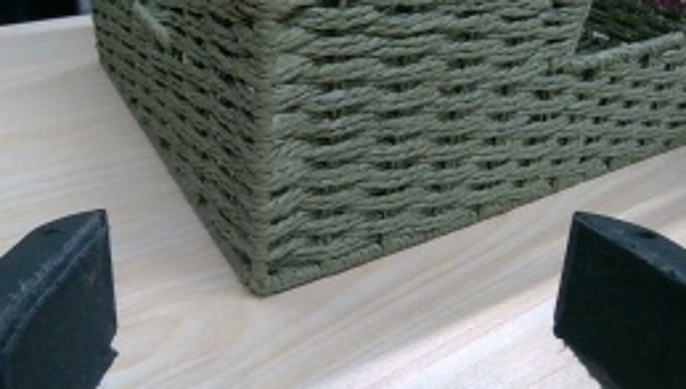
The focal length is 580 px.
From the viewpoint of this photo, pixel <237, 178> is 21.2 cm away.
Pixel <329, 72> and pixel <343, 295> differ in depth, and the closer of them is pixel <329, 72>.
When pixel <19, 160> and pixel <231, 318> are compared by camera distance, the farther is pixel <19, 160>.
